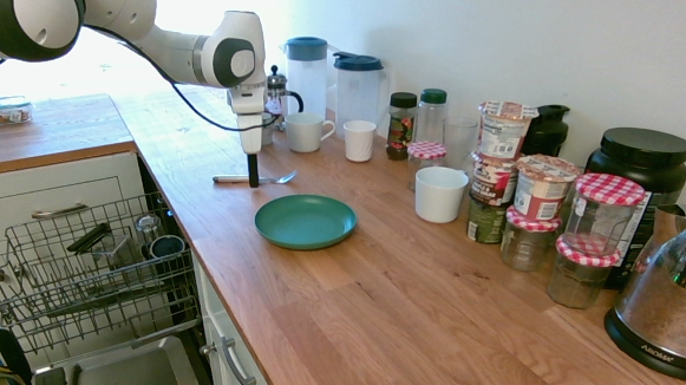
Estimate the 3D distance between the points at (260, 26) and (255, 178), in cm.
30.3
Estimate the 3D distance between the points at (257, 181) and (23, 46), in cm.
57.6
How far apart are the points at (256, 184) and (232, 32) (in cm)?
31.4
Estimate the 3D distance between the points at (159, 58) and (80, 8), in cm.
34.3
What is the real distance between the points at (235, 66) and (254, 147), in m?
0.157
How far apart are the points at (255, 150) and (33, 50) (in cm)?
48.2
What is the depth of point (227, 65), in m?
0.804
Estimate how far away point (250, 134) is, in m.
0.900
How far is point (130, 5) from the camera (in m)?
0.600
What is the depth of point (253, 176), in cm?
99.7
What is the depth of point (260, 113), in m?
0.902
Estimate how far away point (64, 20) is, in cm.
47.2
